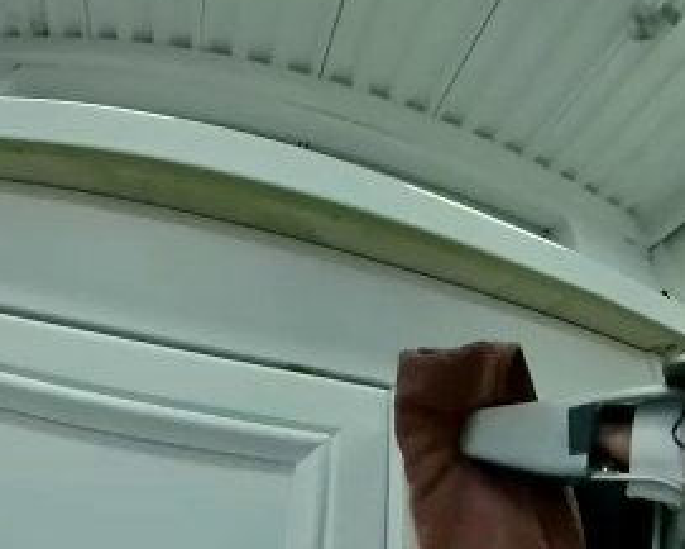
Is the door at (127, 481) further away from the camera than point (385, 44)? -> no
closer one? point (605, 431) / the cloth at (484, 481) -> point (605, 431)
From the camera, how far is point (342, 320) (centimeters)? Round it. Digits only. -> 24
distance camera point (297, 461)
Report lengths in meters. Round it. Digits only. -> 0.18
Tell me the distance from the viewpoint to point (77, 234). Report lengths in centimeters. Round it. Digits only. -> 22
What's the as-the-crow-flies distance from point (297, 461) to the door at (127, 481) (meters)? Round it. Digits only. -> 0.08
